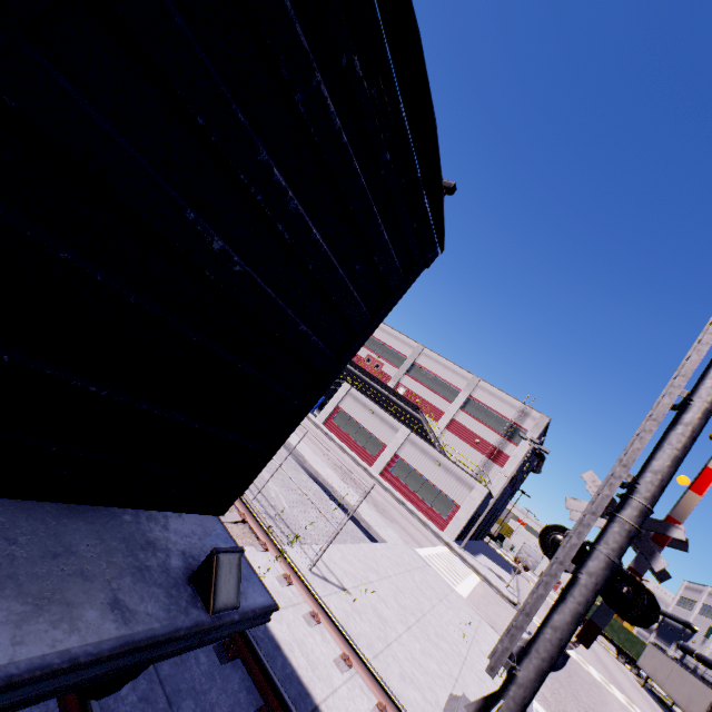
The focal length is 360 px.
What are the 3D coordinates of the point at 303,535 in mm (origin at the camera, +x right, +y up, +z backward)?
(-1437, -4885, -9680)

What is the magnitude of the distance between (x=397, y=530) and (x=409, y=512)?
9074 mm

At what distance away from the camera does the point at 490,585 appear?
22875 millimetres

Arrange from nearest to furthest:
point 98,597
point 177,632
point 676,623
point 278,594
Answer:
1. point 98,597
2. point 177,632
3. point 278,594
4. point 676,623

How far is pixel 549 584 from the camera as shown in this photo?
5918 mm

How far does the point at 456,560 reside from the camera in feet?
75.2

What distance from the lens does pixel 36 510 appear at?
197cm

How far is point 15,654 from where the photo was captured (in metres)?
1.35

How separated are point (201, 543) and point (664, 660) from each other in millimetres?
50784

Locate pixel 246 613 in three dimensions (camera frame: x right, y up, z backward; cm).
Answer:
(-75, -175, -242)

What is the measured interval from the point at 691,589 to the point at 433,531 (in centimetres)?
5720

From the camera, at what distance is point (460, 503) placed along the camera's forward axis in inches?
1139

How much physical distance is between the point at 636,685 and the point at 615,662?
597 centimetres

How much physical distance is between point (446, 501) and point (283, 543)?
82.3ft

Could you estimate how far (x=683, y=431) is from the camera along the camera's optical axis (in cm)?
630

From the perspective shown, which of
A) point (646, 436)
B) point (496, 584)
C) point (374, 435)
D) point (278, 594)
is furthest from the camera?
point (374, 435)

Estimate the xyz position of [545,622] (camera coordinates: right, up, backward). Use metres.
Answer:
(3.17, -4.45, -5.95)

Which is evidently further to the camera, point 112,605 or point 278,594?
point 278,594

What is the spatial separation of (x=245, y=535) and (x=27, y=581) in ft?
18.3

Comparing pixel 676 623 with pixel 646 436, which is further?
pixel 676 623

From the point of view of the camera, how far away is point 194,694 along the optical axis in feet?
11.0

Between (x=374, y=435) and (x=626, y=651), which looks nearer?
(x=374, y=435)

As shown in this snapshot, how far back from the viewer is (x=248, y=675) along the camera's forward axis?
3959 millimetres
